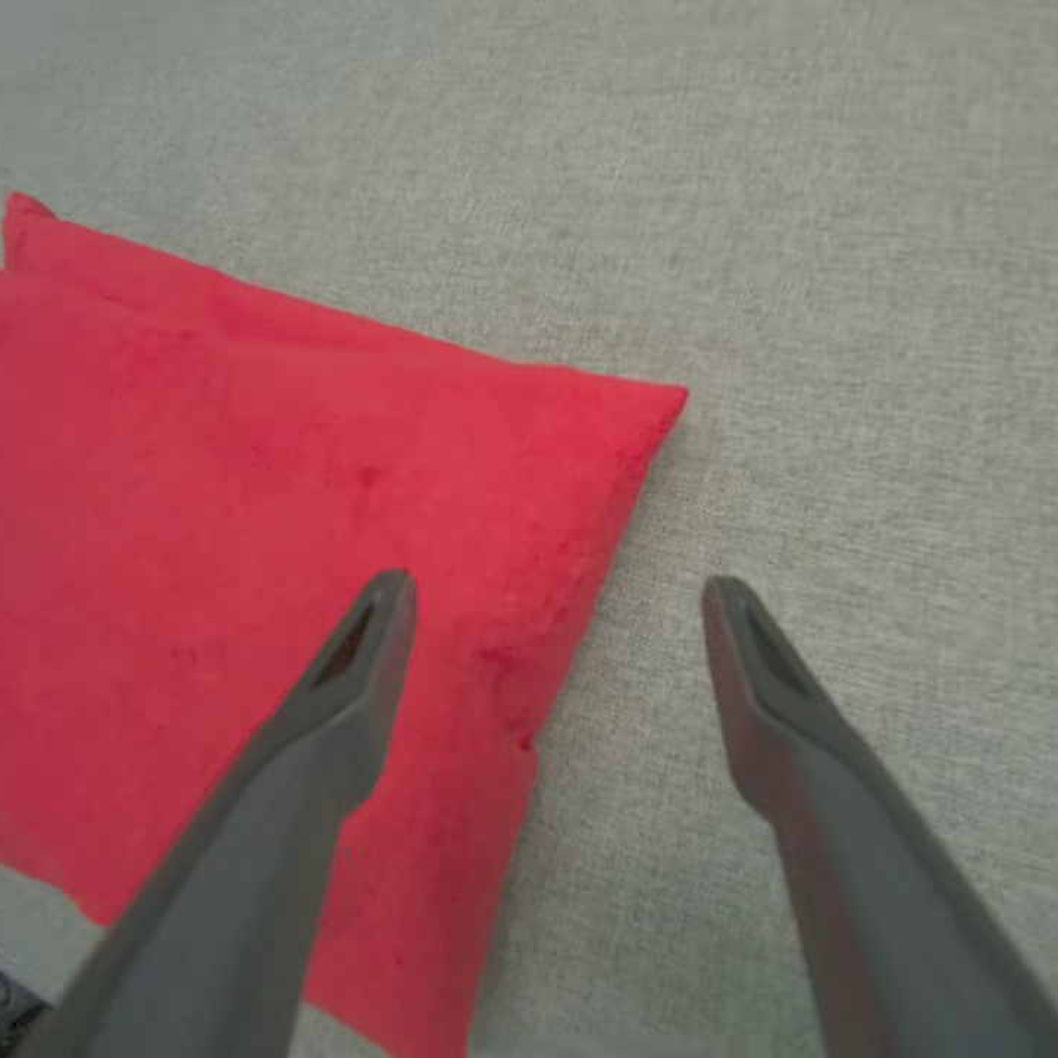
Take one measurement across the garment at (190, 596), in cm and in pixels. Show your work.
Real size ≈ 15.9 cm
Endpoints: (84, 911), (292, 299)
Size in pixels = √((292 - 84)² + (911 - 299)²) = 646 px
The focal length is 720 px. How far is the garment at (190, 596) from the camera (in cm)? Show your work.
Distance from the camera = focal length · real size / size in pixels = 720 · 15.9 / 646 = 17.7 cm
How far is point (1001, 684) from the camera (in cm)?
14.2
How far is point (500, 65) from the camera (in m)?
0.238
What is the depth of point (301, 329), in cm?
20.1
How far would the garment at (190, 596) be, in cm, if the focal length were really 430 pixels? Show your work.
Distance from the camera = focal length · real size / size in pixels = 430 · 15.9 / 646 = 10.6 cm
